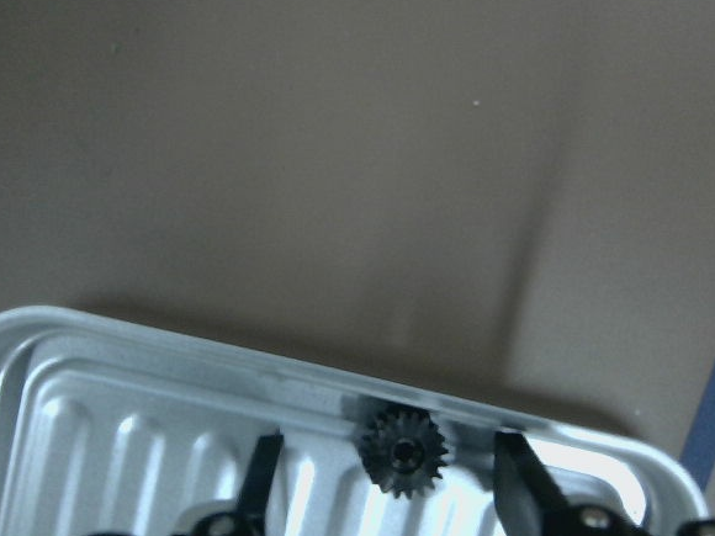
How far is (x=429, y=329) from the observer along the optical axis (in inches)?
6.05

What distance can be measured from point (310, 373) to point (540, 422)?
2.33 inches

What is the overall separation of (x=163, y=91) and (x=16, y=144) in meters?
0.041

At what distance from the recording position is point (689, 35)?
0.149 m

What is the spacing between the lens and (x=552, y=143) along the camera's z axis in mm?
150

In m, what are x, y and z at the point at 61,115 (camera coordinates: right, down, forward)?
(-0.078, -0.040, 0.147)

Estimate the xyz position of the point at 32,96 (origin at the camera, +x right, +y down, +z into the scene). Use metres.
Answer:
(-0.085, -0.045, 0.147)

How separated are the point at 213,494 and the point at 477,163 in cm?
11.3

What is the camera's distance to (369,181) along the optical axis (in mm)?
150

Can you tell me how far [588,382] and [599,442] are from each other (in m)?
0.016

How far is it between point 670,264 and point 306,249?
9.7cm

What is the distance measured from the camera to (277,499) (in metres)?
0.141

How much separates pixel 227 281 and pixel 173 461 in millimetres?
50

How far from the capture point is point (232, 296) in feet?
0.499

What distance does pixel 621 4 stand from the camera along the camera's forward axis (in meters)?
0.148

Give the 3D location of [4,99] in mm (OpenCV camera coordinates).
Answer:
(-92, -44, 147)

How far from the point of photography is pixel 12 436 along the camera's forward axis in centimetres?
15.0

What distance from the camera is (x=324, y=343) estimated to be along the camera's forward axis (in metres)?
0.154
